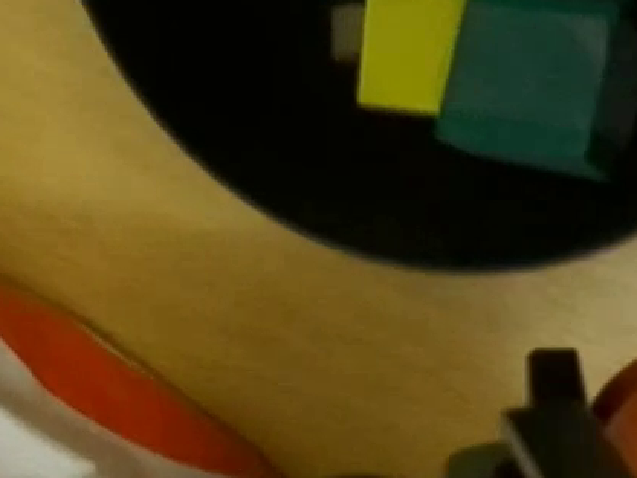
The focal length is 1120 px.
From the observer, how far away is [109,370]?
0.366 meters

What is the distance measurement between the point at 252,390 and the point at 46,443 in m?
0.073

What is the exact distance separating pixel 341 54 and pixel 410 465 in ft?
0.477

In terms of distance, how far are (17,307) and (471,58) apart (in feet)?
0.574

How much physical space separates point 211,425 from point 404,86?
0.478ft

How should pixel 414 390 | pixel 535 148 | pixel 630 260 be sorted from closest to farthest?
pixel 535 148 → pixel 630 260 → pixel 414 390

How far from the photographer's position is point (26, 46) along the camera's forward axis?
1.144ft

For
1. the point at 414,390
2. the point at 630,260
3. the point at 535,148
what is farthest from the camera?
the point at 414,390

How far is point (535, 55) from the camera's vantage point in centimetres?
25.9

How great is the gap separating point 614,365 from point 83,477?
0.159 m

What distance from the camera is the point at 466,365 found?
0.353m

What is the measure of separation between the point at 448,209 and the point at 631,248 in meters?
0.077

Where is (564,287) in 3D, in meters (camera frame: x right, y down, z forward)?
(0.075, 0.015, 0.334)

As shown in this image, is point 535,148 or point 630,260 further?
point 630,260

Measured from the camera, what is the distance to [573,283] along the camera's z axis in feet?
1.091

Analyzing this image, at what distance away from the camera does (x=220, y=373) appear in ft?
1.242

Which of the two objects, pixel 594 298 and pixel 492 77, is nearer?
pixel 492 77

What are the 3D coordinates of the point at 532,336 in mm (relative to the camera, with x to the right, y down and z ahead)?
(67, 30, 343)

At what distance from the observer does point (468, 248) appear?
0.867 ft

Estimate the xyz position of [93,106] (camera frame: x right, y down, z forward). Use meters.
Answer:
(-0.065, -0.039, 0.351)

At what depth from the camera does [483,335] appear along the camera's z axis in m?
0.348

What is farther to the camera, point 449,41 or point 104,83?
point 104,83

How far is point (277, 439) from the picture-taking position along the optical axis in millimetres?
384
